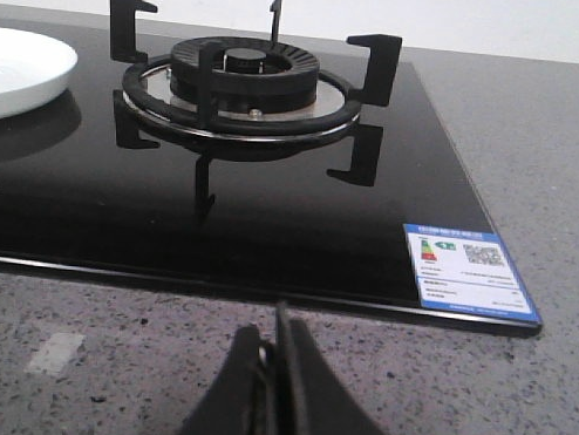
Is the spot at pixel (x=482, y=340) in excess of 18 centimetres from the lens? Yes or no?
yes
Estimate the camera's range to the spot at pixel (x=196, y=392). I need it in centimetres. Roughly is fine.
19
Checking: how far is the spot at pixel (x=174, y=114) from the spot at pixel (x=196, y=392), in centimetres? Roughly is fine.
22
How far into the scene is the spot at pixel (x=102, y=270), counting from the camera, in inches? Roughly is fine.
9
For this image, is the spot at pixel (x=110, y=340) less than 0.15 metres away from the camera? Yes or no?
no
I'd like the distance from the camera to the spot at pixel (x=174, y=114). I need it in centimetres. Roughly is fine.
37
